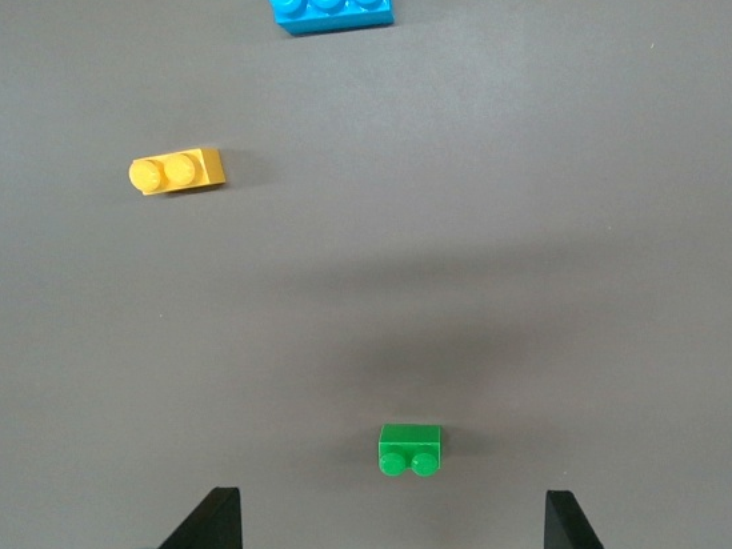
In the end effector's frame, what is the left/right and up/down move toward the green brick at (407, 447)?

11 millimetres left; 109 millimetres down

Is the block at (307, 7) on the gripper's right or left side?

left

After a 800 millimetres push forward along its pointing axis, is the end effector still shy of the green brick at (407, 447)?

no

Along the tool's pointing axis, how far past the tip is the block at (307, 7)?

268 millimetres

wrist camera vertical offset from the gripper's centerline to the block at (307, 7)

278 millimetres up

